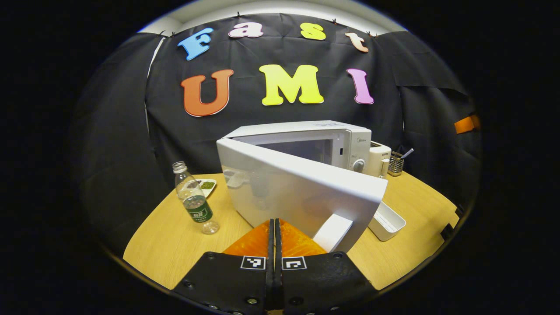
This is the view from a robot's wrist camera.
(1) between the surface at column 199, row 205 and the surface at column 291, row 254 which is further from camera
Solution: surface at column 199, row 205
(2) how far behind the surface at column 304, row 196, depth-wise, is the surface at column 252, row 85 in cm?
Solution: 49
(3) I need to know which of the surface at column 327, row 190 and the surface at column 362, row 124 is farther from the camera.
Solution: surface at column 362, row 124
(4) distance from camera to the surface at column 265, row 117 in cm?
Solution: 70
(5) Measure the surface at column 252, row 85 to the surface at column 362, row 124, straight line. [cm]
Solution: 70
